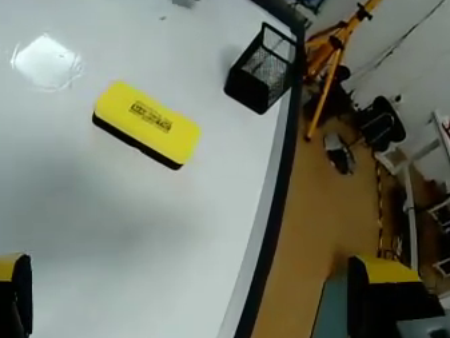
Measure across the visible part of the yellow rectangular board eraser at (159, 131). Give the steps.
Actual span ≈ 10.8 cm
Endpoints: (99, 97), (192, 150)
Span in pixels = √((192 - 99)² + (150 - 97)²) = 107 px
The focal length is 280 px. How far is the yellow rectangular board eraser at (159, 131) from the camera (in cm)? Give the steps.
Distance from the camera = focal length · actual span / span in pixels = 280 · 10.8 / 107 = 28.3 cm
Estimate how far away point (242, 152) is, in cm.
35.2
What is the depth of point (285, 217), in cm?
137.8
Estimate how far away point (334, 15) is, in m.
2.028
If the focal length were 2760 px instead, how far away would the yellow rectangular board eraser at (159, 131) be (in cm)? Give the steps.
Distance from the camera = focal length · actual span / span in pixels = 2760 · 10.8 / 107 = 278.6 cm
